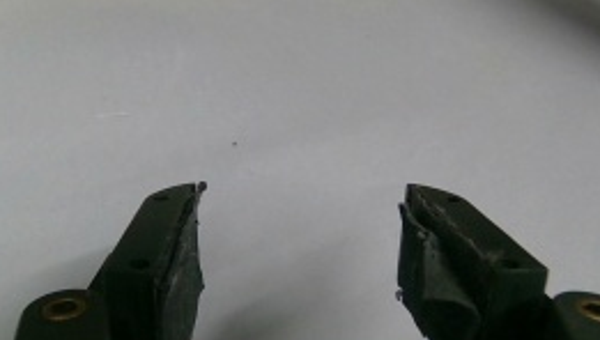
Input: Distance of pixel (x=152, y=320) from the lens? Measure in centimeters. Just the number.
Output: 6.9
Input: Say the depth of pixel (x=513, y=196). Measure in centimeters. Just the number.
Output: 18.9
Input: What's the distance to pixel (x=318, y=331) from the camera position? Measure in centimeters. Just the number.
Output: 13.1
